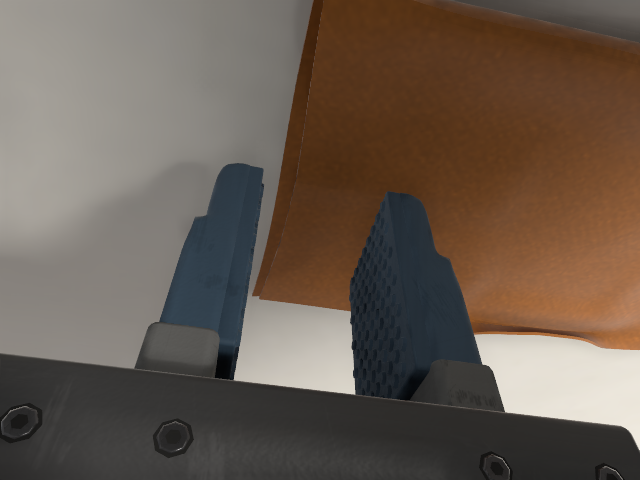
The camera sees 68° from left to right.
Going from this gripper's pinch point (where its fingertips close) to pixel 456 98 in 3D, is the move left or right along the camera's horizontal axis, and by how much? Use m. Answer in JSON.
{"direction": "right", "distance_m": 0.040}

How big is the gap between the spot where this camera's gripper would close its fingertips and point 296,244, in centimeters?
3.4

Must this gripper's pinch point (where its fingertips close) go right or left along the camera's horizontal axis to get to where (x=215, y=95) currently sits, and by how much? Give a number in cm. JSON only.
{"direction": "left", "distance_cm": 2.6}

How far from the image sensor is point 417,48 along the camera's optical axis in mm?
114

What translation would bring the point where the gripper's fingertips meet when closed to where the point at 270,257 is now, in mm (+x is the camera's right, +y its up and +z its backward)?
(-16, -8, -39)

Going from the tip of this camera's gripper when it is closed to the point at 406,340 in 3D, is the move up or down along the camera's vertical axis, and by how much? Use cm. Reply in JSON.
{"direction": "down", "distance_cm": 2.1}

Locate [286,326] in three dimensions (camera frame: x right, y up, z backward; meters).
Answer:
(-0.014, -0.037, -0.202)

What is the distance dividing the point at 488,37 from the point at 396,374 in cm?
8.0

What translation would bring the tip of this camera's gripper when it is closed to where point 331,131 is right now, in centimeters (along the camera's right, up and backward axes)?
(0.6, 2.9, -0.4)

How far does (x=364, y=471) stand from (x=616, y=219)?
0.146 m

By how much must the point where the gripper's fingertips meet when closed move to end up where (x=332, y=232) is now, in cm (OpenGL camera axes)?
(0.7, 0.1, -3.1)

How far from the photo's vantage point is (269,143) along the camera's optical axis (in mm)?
140

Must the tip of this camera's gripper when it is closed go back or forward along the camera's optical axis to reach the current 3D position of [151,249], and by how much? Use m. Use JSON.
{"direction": "forward", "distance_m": 0.037}

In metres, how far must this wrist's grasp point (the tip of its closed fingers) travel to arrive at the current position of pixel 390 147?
0.036

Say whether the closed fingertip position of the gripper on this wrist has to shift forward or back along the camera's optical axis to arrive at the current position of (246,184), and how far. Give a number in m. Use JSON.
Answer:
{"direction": "back", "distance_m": 0.023}

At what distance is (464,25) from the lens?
108mm

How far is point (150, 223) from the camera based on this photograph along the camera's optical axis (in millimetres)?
160

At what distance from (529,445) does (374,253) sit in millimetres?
60

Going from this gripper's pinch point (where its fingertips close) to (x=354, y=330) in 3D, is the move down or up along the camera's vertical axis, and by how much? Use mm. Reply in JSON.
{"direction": "down", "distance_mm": 26}

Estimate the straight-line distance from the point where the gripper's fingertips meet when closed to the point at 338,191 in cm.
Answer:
2.4
